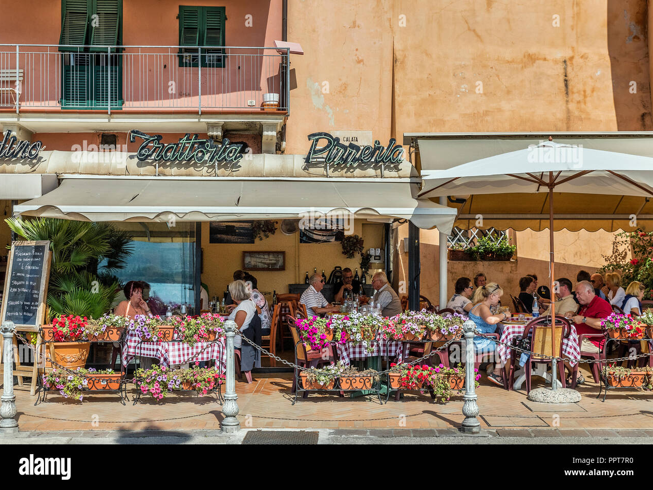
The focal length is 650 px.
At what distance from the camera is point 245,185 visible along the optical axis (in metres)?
9.57

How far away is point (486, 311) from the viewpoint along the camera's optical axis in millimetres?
8555

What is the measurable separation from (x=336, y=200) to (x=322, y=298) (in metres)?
2.46

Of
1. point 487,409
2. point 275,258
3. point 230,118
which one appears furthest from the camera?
point 275,258

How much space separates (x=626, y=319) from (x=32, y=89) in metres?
11.8

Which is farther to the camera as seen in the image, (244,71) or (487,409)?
(244,71)

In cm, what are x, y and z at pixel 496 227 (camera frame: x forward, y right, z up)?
(1176, 307, 31)

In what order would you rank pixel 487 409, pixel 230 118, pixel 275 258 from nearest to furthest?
pixel 487 409, pixel 230 118, pixel 275 258

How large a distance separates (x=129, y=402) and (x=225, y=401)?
6.25 ft

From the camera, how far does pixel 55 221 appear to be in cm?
908

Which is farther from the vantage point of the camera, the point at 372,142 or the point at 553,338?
the point at 372,142

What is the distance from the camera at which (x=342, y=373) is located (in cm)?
764

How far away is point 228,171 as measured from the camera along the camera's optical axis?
32.6 feet

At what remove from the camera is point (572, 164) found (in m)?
7.02

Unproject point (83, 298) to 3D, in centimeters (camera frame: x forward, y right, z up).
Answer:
(873, -326, -71)

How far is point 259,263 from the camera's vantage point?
1482cm

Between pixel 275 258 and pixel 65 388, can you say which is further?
pixel 275 258

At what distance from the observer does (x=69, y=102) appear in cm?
1332

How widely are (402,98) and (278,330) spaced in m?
5.80

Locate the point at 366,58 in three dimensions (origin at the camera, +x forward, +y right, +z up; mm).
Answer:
(14524, 903, 4165)

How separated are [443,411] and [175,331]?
3.30m

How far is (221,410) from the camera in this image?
7285mm

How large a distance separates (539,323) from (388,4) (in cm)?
900
